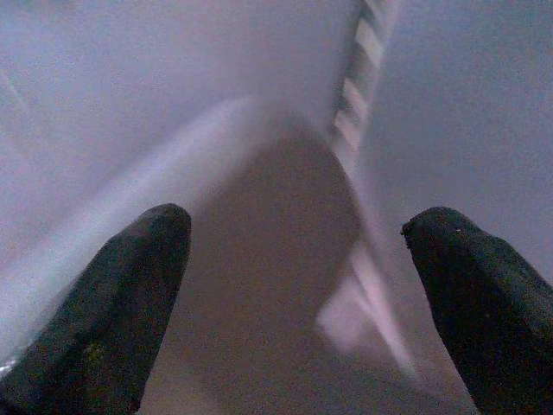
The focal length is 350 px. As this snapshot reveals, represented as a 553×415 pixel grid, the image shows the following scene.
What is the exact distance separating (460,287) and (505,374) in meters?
0.02

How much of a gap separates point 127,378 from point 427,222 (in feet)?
0.24

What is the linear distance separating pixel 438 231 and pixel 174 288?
0.213ft

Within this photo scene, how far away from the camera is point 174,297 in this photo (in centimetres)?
8.5

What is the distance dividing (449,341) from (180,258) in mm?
67

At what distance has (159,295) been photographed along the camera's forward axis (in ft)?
0.26

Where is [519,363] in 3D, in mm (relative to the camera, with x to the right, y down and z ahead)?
(42, 28, 61)

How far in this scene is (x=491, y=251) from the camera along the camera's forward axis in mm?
71

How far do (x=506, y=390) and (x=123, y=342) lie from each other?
2.78 inches

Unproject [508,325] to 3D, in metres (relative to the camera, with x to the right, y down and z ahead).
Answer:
(0.042, 0.022, 0.063)

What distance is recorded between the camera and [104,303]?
0.200ft

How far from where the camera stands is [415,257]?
0.298 ft

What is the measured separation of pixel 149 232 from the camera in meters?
0.08

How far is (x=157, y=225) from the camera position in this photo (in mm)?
85

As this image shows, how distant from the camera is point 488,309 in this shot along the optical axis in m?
0.07

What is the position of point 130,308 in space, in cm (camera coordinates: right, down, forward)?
(-2.8, 2.0, 6.7)

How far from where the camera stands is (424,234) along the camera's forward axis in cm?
8.5
